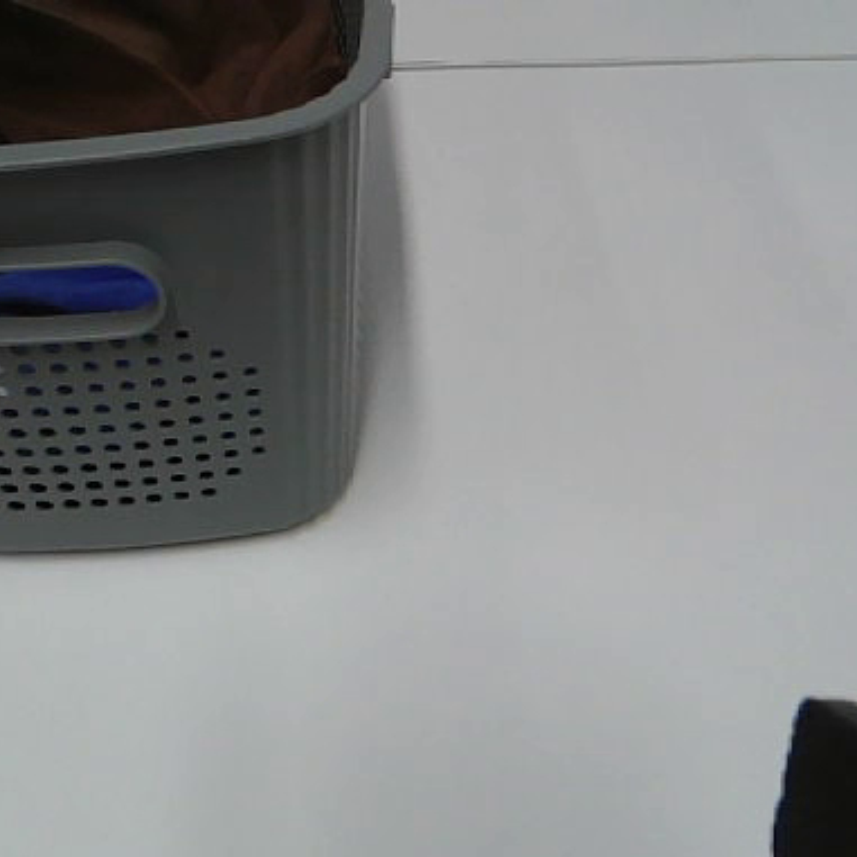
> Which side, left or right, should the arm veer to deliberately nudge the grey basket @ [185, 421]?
left
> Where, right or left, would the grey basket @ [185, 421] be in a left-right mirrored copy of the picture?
right
